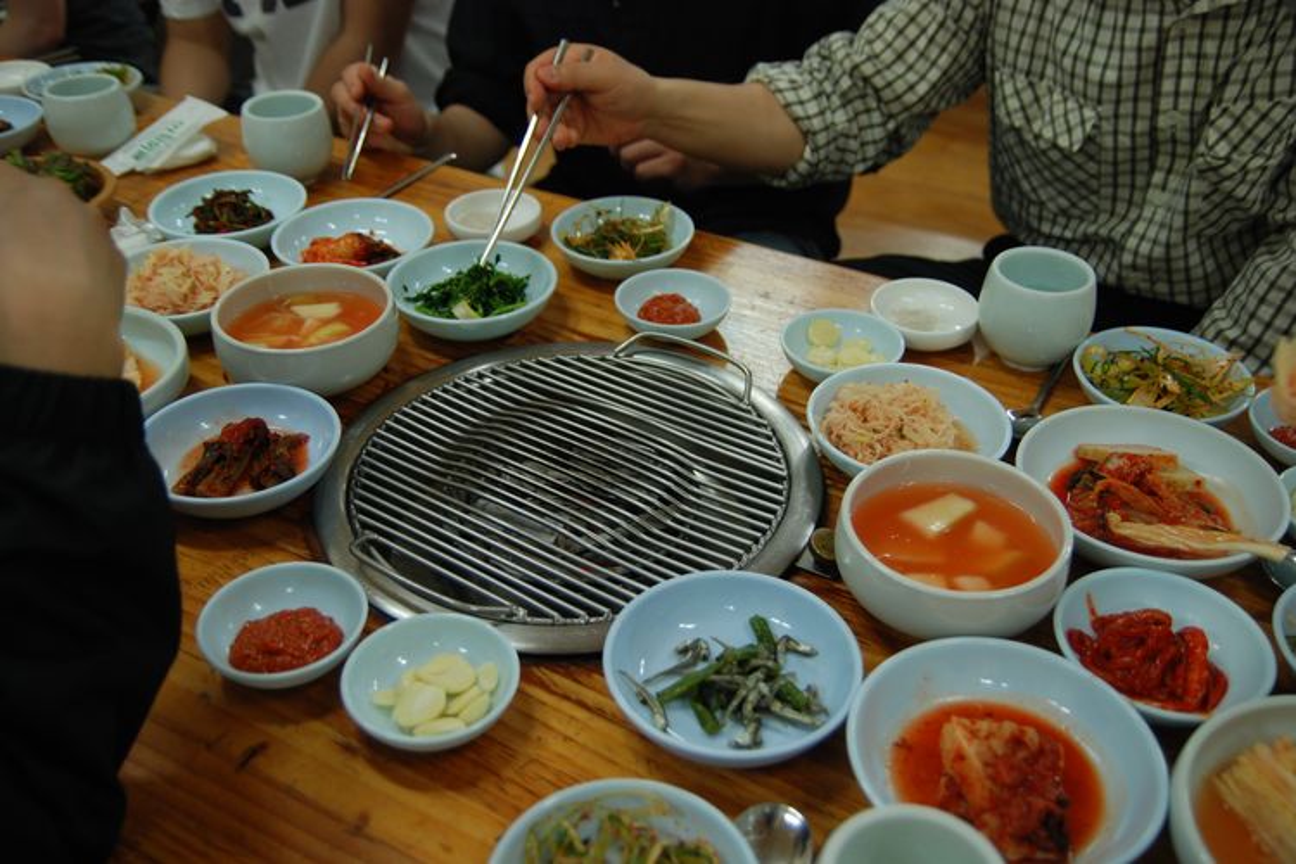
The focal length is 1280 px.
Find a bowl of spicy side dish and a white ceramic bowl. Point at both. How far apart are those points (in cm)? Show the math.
Bowl of spicy side dish: pixel (1163, 643), depth ~ 66.7 cm
White ceramic bowl: pixel (728, 626), depth ~ 70.6 cm
Difference in the image plane ~ 22.5 cm
Depth difference = 70.6 - 66.7 = 3.9 cm
Straight-line distance = sqrt(difference in the image plane**2 + depth difference**2) = sqrt(22.5**2 + 3.9**2) = 22.8 cm
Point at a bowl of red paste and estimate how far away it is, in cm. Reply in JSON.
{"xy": [282, 624], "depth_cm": 68.7}
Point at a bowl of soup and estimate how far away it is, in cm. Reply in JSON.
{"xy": [952, 545], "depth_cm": 71.7}
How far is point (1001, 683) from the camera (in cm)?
65.3
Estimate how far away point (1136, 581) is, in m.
0.70
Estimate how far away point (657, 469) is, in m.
0.82
